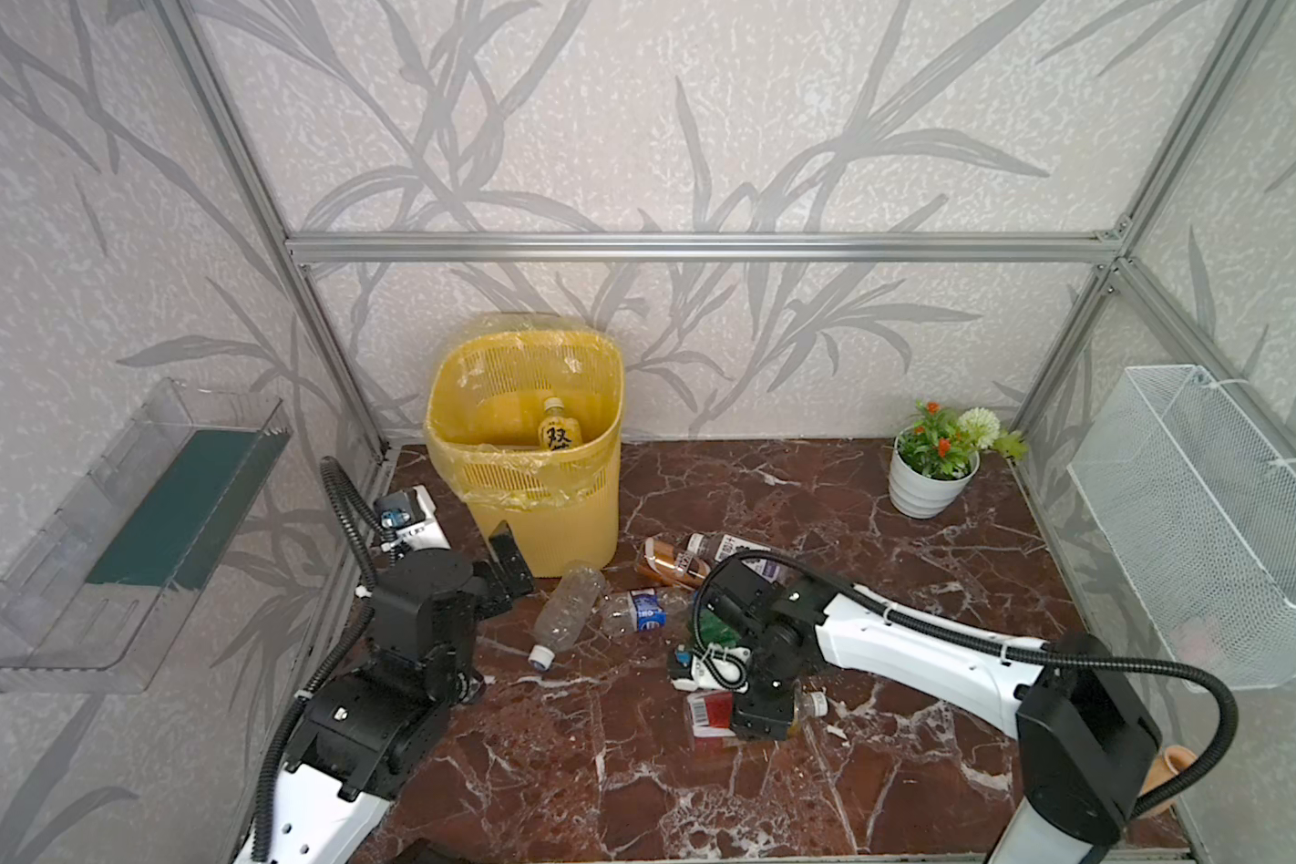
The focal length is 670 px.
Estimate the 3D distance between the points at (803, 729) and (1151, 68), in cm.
92.1
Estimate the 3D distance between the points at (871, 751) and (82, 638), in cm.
86.8
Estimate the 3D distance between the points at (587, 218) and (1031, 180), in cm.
61.1
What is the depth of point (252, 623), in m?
0.918
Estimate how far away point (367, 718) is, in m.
0.464
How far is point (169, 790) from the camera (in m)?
0.769
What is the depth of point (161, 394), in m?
0.767
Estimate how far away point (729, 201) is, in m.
0.937
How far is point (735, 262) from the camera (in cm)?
101.0
